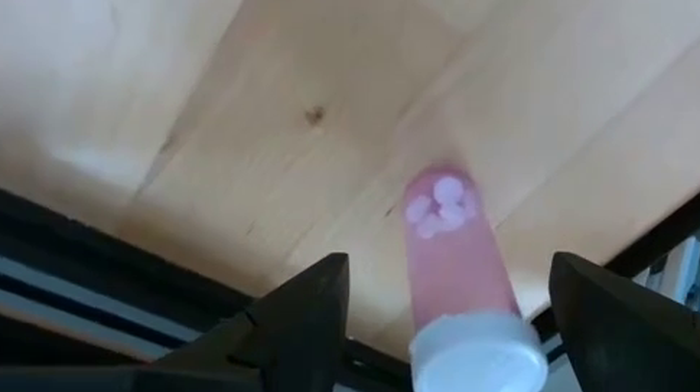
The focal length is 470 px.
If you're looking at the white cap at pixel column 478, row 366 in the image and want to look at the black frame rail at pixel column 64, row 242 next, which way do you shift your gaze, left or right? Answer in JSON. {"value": "left"}
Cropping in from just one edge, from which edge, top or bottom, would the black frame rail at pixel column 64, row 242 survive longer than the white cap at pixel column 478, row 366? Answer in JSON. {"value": "bottom"}
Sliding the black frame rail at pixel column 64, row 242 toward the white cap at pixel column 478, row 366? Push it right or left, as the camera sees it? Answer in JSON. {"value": "right"}
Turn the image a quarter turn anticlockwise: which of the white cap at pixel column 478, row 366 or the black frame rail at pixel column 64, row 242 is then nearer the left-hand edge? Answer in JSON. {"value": "the black frame rail"}
